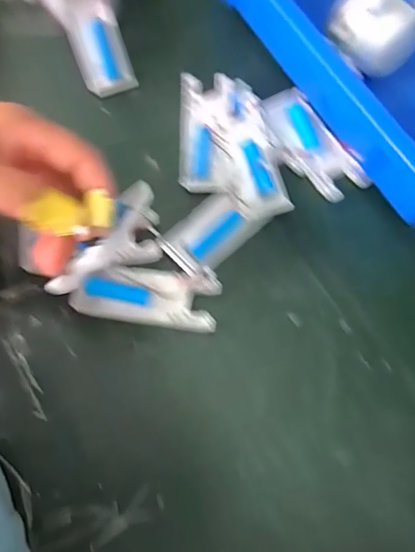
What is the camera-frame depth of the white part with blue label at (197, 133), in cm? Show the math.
Edges: (194, 76), (194, 193)
Actual size across the view ≈ 10.1 cm
Size in pixels = 193 - 76 = 117 px
Focal length ≈ 430 px
Distance = focal length × actual size / size in pixels = 430 × 10.1 / 117 = 37.1 cm
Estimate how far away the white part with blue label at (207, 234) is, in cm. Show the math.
Edges: (158, 241), (270, 218)
Actual size across the view ≈ 9.3 cm
Size in pixels = √((270 - 158)² + (241 - 218)²) = 114 px
Distance = focal length × actual size / size in pixels = 430 × 9.3 / 114 = 35.1 cm
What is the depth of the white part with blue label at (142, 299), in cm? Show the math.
Edges: (69, 298), (214, 319)
Actual size across the view ≈ 11.3 cm
Size in pixels = √((214 - 69)² + (319 - 298)²) = 147 px
Distance = focal length × actual size / size in pixels = 430 × 11.3 / 147 = 33.1 cm
